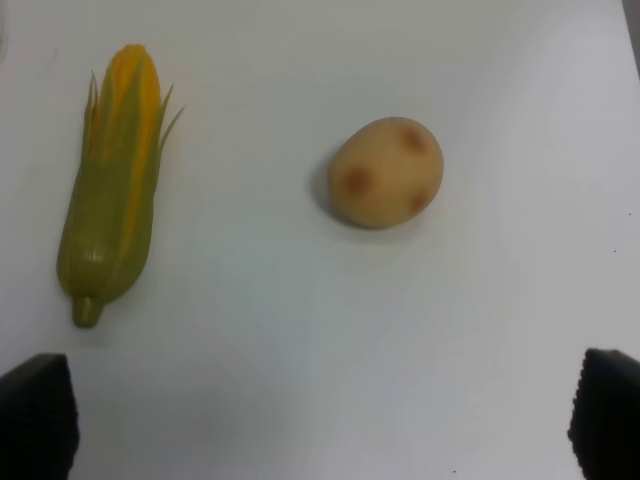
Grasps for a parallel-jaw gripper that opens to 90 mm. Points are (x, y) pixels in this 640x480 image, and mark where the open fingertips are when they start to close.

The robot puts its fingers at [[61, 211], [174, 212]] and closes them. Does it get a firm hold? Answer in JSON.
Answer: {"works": true}

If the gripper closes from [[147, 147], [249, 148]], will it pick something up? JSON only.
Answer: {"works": false, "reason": "finger_hits_object"}

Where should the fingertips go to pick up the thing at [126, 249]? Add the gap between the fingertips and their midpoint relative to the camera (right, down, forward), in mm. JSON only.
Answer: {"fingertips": [[71, 180], [173, 181]], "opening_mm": 63, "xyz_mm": [-126, -41, 390]}

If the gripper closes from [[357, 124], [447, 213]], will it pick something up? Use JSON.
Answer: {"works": true}

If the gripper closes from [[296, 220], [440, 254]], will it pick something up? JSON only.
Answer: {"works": false, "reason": "misses"}

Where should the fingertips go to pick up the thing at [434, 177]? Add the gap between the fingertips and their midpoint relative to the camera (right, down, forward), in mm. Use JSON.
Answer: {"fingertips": [[316, 160], [452, 195]], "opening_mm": 90, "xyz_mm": [42, -43, 387]}

